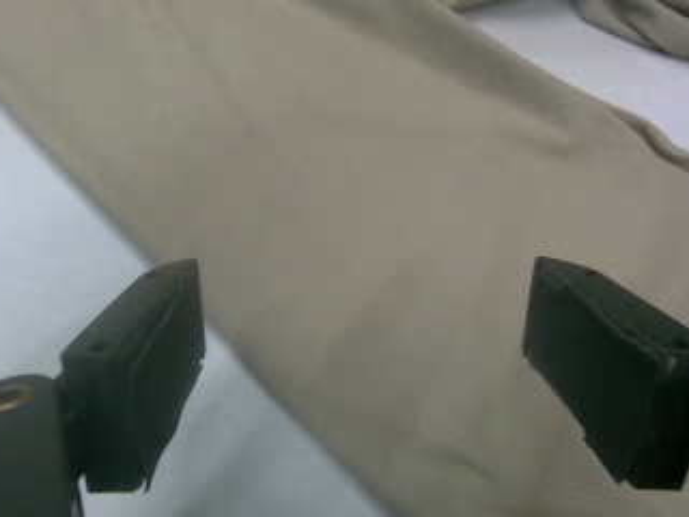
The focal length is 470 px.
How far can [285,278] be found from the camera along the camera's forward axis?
142 millimetres

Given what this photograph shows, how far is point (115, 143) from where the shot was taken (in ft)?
0.527

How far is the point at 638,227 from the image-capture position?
0.170m

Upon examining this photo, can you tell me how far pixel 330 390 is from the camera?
127 millimetres

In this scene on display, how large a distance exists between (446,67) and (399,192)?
0.071 metres

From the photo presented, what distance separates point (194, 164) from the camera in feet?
0.525

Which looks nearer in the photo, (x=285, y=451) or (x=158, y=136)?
(x=285, y=451)

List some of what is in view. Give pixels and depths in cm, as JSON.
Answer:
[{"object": "trousers", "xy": [380, 216], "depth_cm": 15.8}]

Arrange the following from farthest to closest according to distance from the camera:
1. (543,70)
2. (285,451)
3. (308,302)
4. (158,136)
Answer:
(543,70)
(158,136)
(308,302)
(285,451)

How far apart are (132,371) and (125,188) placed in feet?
0.342

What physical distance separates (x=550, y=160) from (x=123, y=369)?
6.64 inches

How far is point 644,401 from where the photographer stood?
6.7 centimetres

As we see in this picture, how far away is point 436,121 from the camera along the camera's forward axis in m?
0.184

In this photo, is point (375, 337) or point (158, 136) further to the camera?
point (158, 136)

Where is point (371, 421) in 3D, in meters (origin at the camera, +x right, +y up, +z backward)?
(0.007, -0.043, -0.125)

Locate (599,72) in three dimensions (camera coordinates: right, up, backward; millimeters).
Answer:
(114, 84, -215)

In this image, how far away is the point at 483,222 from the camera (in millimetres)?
162

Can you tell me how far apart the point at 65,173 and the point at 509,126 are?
0.164 m
